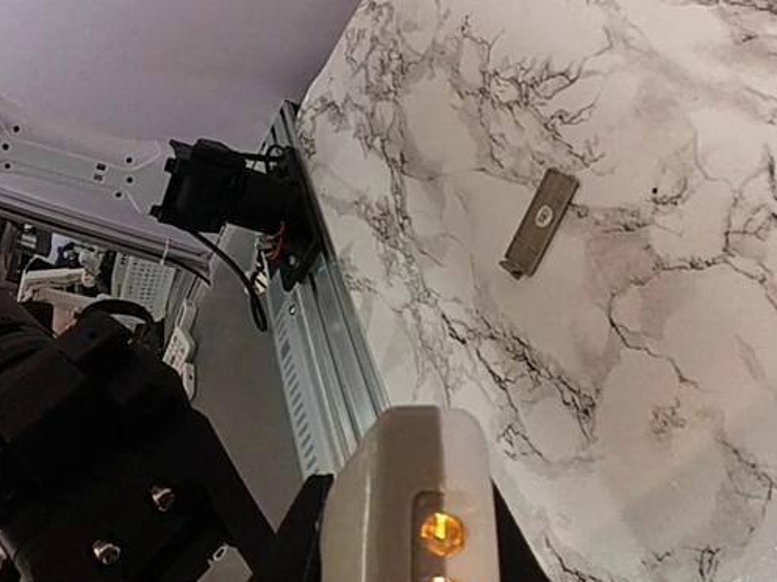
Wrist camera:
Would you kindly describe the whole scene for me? A small tan-grey rectangular piece with an oval label lies on a white surface with dark marble-like veins. A metal rail runs along the surface's edge, with a black device and cables mounted on it. Black hardware and a pale, rounded tip with an amber spot appear in the foreground, and some cluttered items are visible at the far left.
Sideways move to line up with the small tan battery cover located at 540,224, please. Use cm. Format: JSON Count right as positive. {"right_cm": 8.3}
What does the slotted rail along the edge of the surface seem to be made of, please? It seems to be made of silvery metal, possibly aluminium.
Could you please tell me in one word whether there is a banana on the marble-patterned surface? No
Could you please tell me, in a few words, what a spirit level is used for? Checking whether surfaces are level
